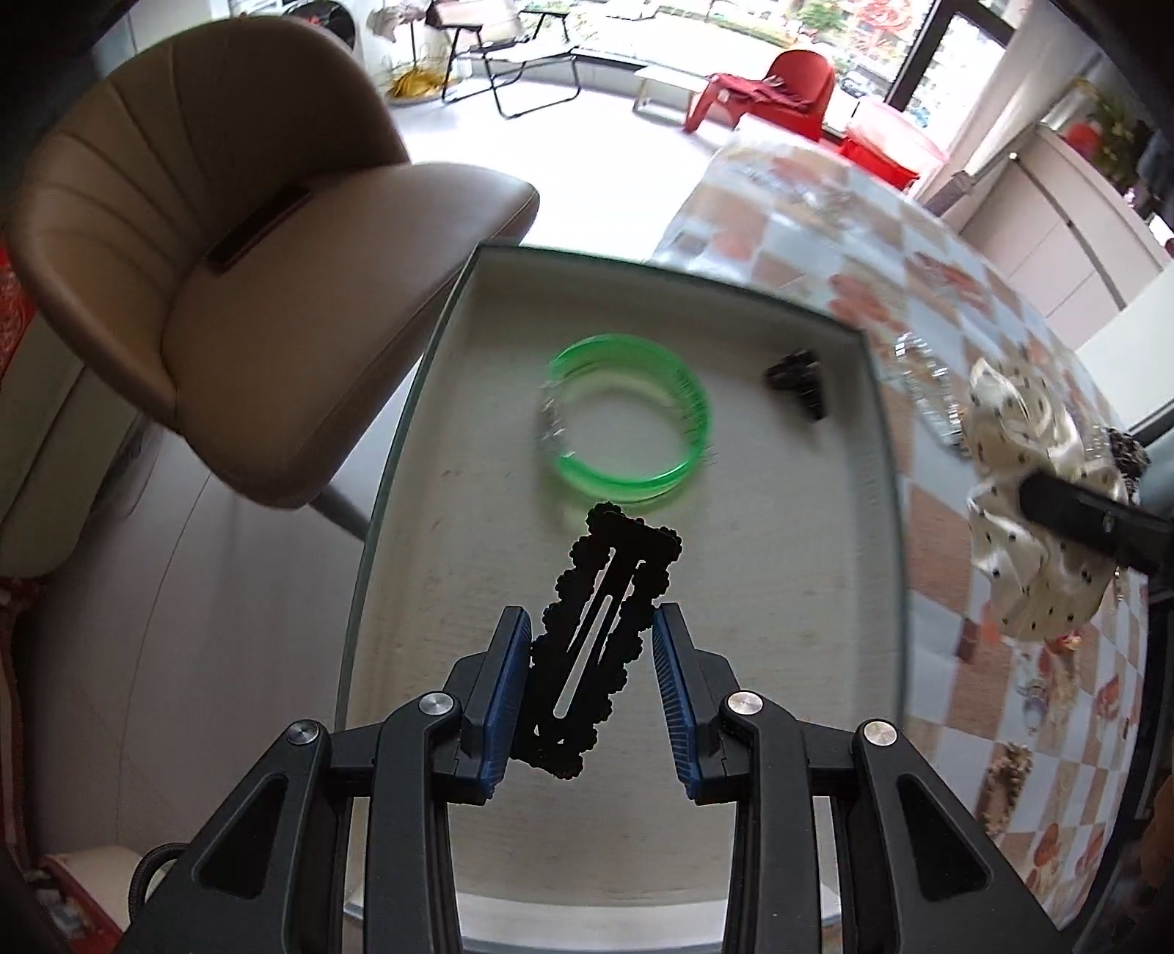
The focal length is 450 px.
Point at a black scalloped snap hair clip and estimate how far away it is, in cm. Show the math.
Pixel: (560, 713)
Endpoints: (543, 622), (633, 660)
Apparent size = sqrt((633 - 543)**2 + (660 - 622)**2) = 98 px
Real size ~ 2.7 cm
Depth = focal length * real size / apparent size = 450 * 2.7 / 98 = 12.4 cm
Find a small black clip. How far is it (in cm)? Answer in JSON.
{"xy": [797, 372], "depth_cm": 20.8}
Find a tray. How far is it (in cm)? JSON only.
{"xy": [789, 574], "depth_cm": 18.6}
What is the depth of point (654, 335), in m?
0.217
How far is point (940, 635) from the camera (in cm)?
18.9
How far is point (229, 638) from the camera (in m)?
0.635
